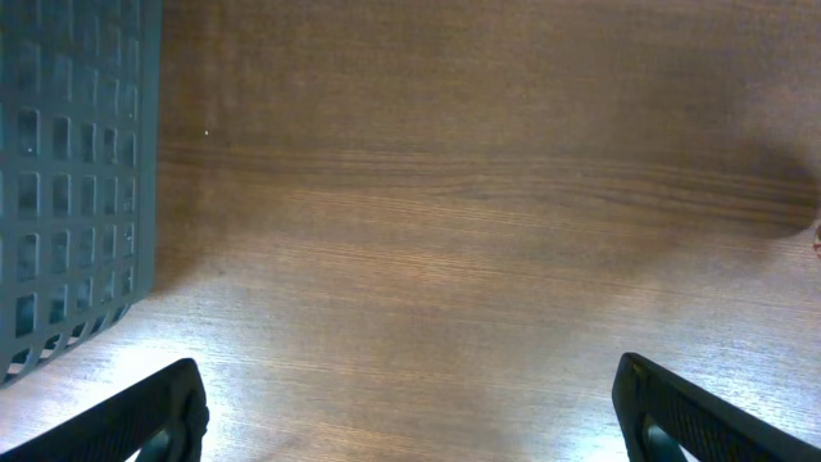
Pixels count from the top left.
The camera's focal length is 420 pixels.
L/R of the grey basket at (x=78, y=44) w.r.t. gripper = left
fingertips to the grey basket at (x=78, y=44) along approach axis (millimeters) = 224
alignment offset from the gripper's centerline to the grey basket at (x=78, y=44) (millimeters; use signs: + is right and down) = -217, -64
